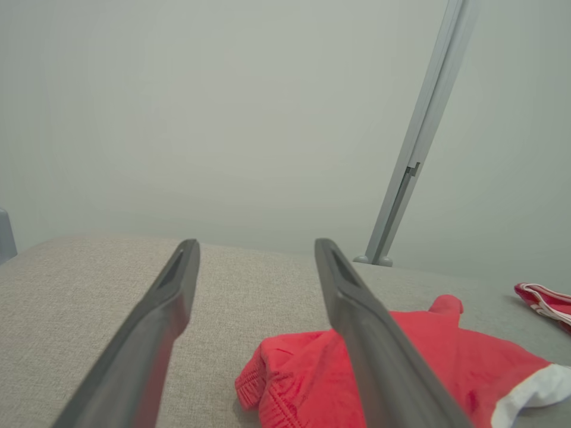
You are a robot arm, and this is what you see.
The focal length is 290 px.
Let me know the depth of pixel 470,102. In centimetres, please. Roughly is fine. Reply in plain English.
From the viewpoint of this photo, pixel 470,102 is 67 cm away.
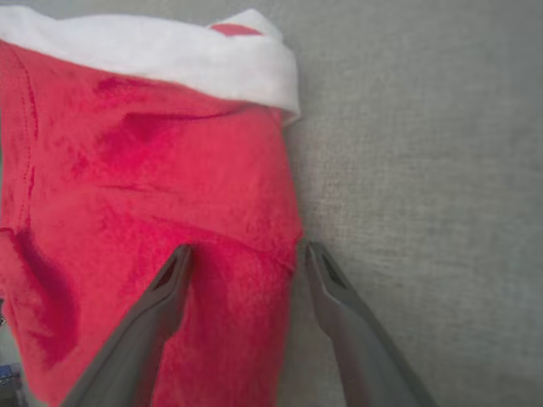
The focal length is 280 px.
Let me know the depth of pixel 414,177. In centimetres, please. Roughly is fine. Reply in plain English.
From the viewpoint of this photo, pixel 414,177 is 10 cm away.
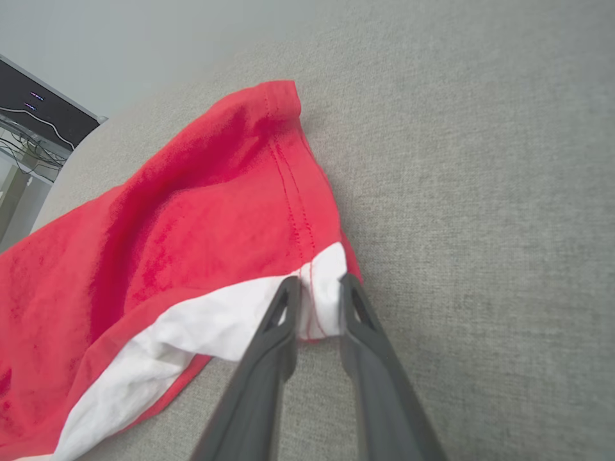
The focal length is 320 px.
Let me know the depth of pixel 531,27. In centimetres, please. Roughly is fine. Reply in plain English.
From the viewpoint of this photo, pixel 531,27 is 15 cm away.
